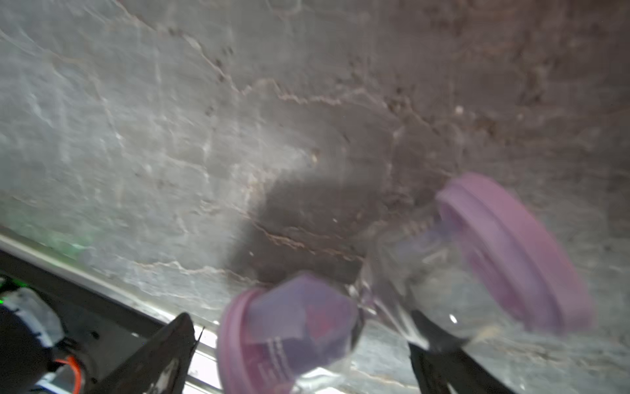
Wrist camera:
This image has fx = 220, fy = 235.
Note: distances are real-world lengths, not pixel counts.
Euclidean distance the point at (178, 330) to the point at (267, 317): 3.5 cm
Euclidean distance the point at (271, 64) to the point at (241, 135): 2.7 cm
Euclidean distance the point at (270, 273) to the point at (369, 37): 9.9 cm
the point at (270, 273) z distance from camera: 10.7 cm
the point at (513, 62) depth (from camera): 7.0 cm
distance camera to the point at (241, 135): 9.1 cm
